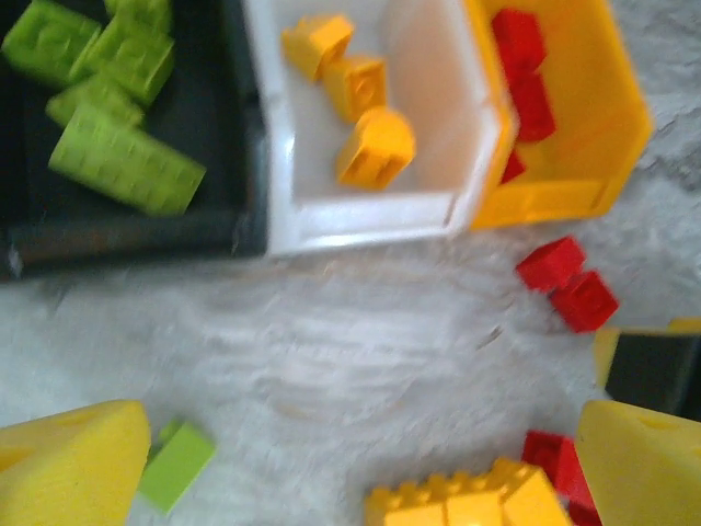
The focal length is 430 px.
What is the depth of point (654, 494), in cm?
7.0
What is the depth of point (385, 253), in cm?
27.3
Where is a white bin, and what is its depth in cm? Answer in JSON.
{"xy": [424, 37], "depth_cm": 26.2}
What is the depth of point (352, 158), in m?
0.242
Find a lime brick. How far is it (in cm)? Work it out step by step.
Position in the image: (107, 156)
Edge pixels: (112, 196), (144, 133)
Span in pixels = sqrt((144 - 112)^2 + (196 - 133)^2) = 71 px
Physical span: about 3.5 cm
Distance = focal length * physical span / span in pixels = 430 * 3.5 / 71 = 21.2 cm
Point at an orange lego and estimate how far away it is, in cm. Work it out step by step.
Position in the image: (354, 79)
Edge pixels: (354, 56), (354, 122)
Span in pixels = 122 - 56 = 66 px
Physical span: about 4.0 cm
Distance = focal length * physical span / span in pixels = 430 * 4.0 / 66 = 26.1 cm
